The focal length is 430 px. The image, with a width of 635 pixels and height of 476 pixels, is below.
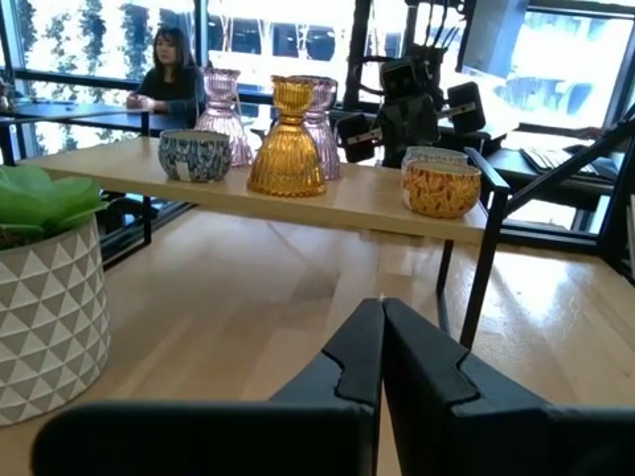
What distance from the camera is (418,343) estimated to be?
0.254 feet

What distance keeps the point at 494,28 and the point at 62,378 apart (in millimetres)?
1248

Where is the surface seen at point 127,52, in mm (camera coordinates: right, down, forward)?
(-1262, -1239, 2912)

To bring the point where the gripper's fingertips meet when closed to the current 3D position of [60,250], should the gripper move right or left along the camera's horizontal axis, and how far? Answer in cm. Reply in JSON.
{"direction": "left", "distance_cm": 18.0}

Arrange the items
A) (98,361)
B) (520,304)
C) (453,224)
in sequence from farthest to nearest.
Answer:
(520,304) > (98,361) > (453,224)

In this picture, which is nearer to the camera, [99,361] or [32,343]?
[32,343]

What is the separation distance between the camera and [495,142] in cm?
124.6

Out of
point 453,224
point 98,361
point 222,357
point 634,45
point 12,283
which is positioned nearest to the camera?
point 12,283

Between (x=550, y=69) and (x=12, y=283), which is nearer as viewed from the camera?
(x=12, y=283)

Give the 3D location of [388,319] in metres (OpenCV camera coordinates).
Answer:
(0.015, 0.017, 0.089)

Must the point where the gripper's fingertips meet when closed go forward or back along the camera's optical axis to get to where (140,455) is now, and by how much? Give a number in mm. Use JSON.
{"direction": "back", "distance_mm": 72}

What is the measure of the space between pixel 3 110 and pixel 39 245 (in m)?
2.634

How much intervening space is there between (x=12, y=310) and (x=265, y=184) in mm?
188

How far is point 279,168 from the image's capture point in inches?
13.80

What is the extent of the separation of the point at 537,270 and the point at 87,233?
1.927 feet

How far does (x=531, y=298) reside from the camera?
0.535 m

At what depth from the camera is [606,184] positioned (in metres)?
0.939

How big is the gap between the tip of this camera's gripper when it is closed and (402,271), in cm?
48.1

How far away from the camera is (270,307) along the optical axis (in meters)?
0.464

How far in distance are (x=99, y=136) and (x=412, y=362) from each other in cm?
266.6

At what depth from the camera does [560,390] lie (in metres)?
0.366

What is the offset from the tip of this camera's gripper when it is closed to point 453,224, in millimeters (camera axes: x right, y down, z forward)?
(85, -30, 204)

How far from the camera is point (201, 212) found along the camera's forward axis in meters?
0.736

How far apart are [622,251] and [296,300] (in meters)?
0.572

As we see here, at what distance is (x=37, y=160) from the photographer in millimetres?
379

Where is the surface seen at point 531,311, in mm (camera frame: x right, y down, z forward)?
(257, 88, 500)

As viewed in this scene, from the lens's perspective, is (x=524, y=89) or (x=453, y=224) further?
(x=524, y=89)
